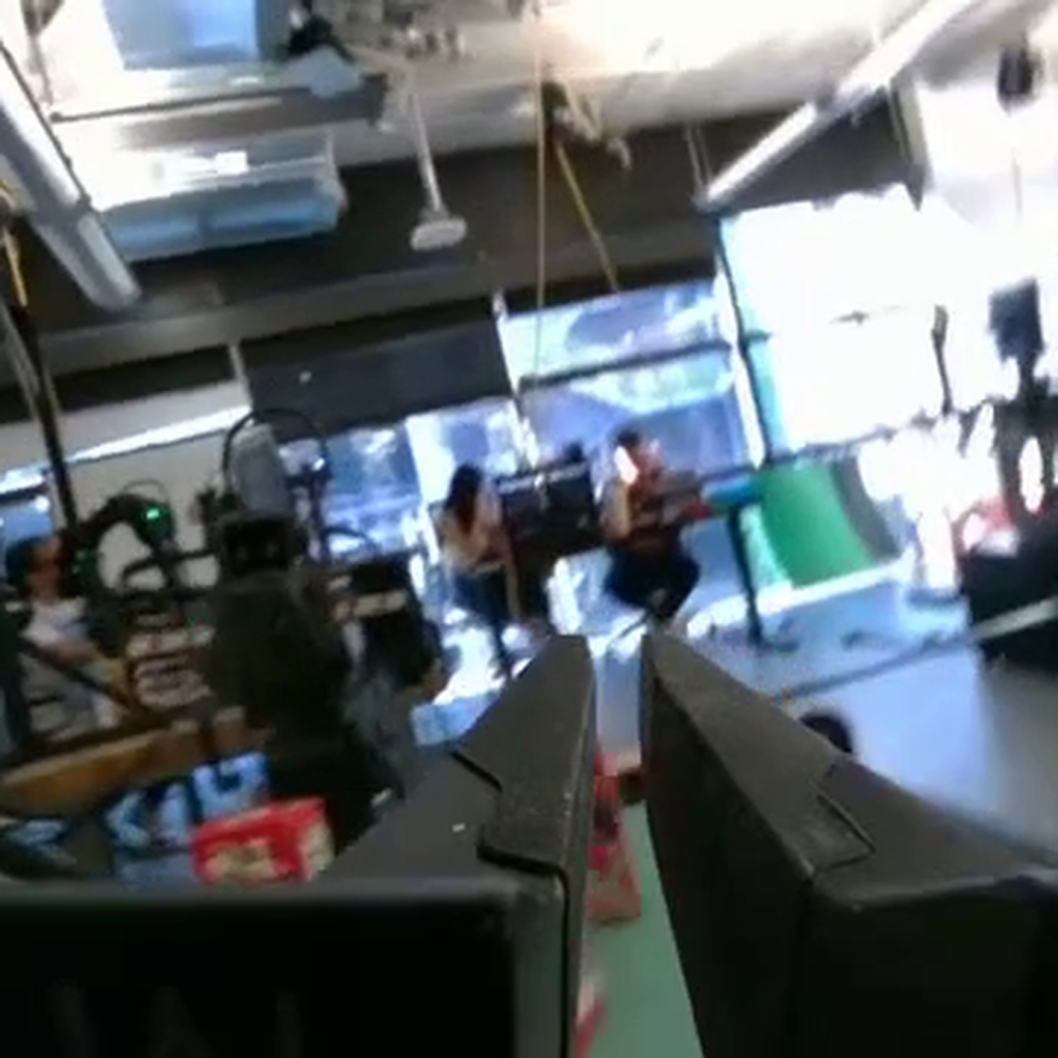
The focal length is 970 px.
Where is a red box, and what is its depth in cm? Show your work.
Location: (263, 847)
Edges: (191, 850), (328, 837)
Size in pixels = √((328 − 191)² + (850 − 837)²) = 138 px
Real size ≈ 8.6 cm
Depth = focal length × real size ÷ size in pixels = 970 × 8.6 ÷ 138 = 60.4 cm
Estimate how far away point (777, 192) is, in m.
4.734
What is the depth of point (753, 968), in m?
0.069
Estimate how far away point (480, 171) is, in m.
4.634
